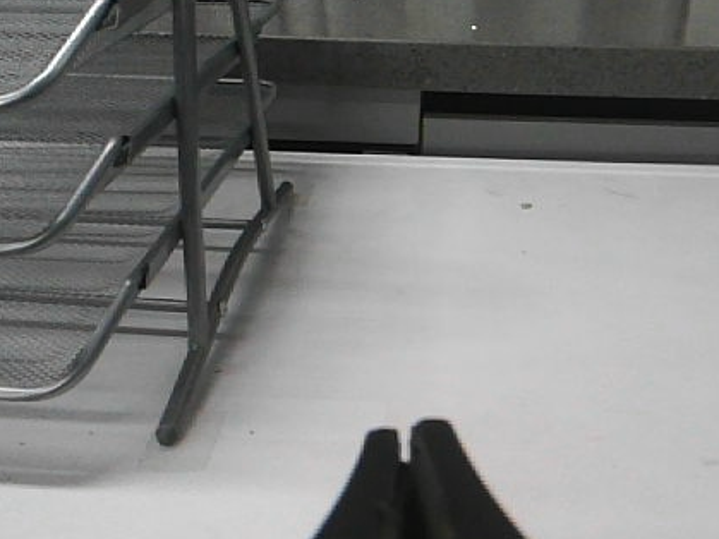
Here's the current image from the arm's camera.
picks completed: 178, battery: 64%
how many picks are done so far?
178 picks
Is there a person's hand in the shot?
No, there's no hand in view.
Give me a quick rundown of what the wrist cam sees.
A grey metal mesh rack with several tiers stands on the left of a white, slightly marked surface. The rest of the surface is mostly clear, with a grey speckled slab or ledge along the back. Dark gripper fingertips show at the bottom edge.
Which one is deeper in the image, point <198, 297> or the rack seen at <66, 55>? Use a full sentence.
Of the rack seen at <66, 55> and point <198, 297>, the one sitting further away is point <198, 297>.
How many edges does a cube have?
A cube has 12 edges.
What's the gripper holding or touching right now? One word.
Nothing
